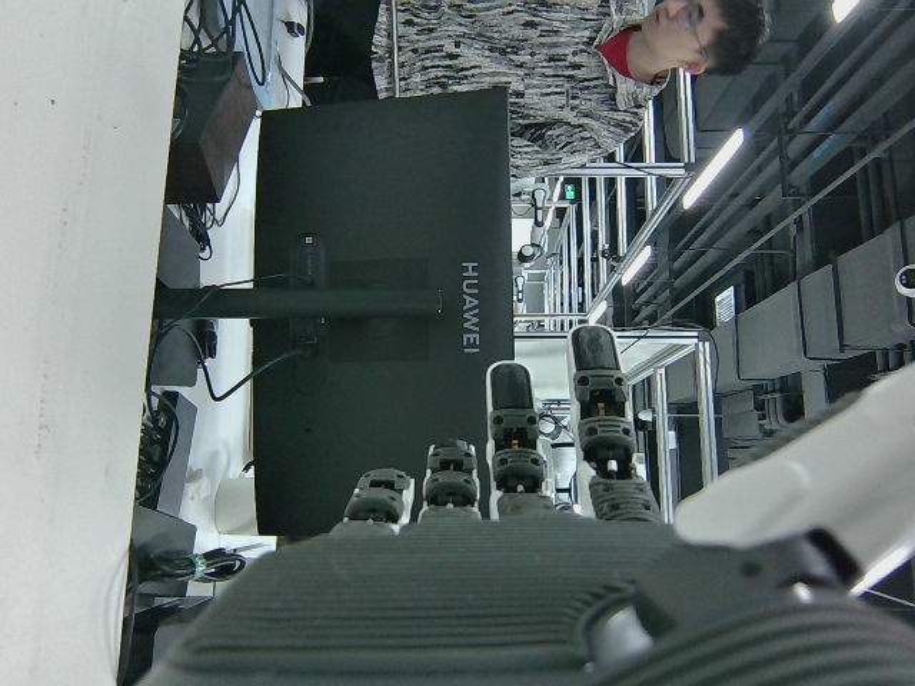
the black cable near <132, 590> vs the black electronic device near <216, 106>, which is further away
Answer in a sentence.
Given the black cable near <132, 590> and the black electronic device near <216, 106>, the farther one from the lens is the black electronic device.

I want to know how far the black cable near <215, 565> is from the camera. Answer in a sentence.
In this image, the depth of the black cable near <215, 565> is roughly 72.2 cm.

